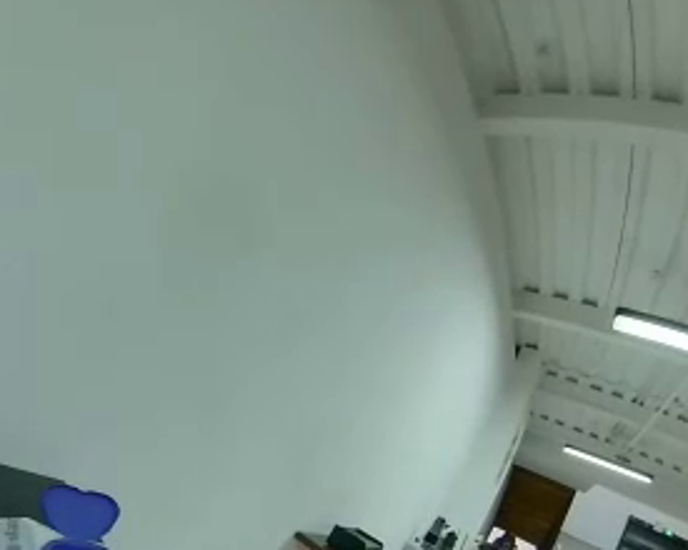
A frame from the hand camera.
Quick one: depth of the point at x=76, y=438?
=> 19.3 in
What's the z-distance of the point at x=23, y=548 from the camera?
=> 8.3 in
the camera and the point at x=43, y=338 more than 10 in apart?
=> yes
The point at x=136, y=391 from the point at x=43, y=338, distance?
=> 7.9 in
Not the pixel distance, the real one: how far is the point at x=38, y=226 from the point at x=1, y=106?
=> 7.1 in
